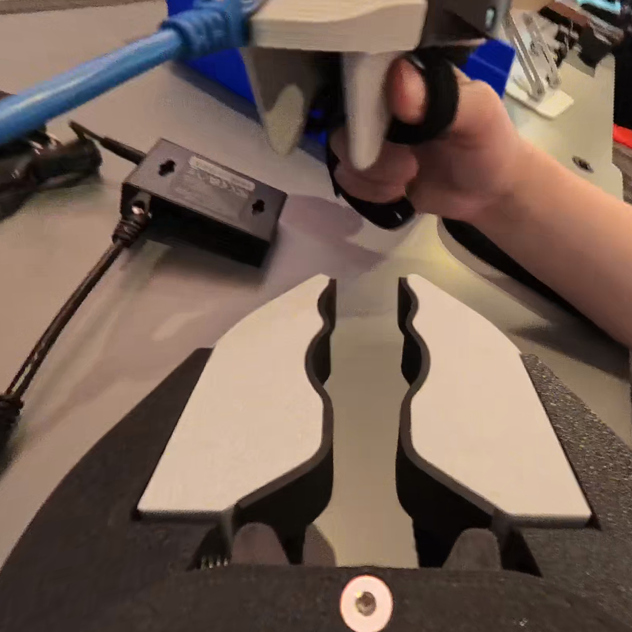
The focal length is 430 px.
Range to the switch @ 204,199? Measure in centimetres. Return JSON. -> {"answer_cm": 25.5}
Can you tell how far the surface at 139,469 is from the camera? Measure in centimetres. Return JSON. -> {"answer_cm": 7.4}
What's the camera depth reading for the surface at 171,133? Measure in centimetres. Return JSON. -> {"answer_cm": 34.0}
